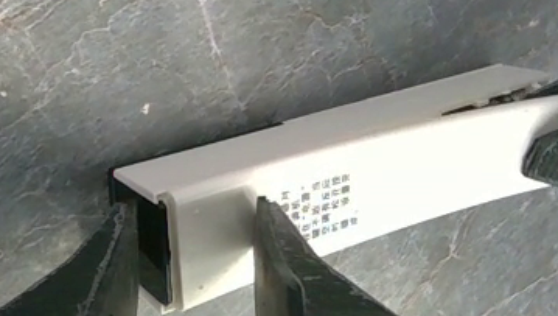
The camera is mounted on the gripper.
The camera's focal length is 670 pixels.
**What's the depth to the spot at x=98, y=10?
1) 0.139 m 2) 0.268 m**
1)

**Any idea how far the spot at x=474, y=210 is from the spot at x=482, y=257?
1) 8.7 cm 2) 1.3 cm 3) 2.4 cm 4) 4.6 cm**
3)

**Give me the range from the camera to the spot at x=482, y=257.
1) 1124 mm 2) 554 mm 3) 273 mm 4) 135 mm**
3)

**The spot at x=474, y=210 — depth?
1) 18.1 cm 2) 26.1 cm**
2)

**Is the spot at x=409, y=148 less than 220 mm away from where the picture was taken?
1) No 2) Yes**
2)

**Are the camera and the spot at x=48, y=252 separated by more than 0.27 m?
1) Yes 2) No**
2)

